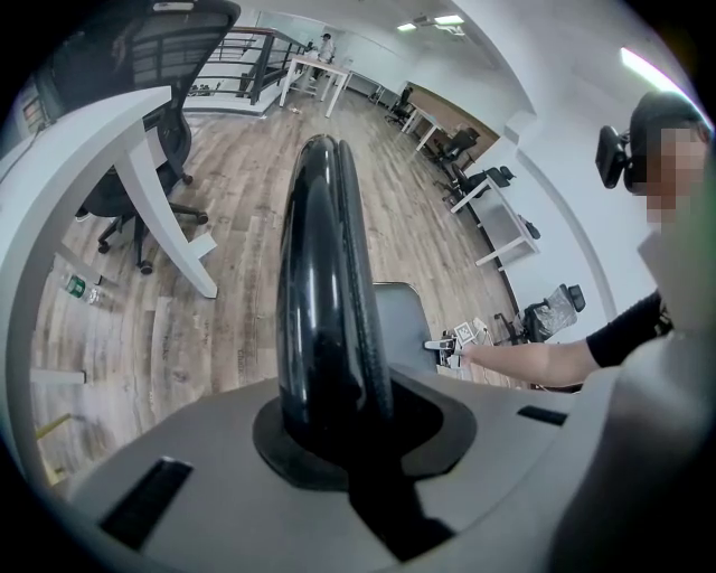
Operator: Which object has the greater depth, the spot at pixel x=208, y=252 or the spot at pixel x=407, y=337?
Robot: The farther one is the spot at pixel x=208, y=252.
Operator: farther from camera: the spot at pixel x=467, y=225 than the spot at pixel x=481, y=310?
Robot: Yes
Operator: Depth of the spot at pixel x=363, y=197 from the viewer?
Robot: 140.7 cm, roughly.
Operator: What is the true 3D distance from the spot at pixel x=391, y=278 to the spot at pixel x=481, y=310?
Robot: It comes to 125.0 cm.
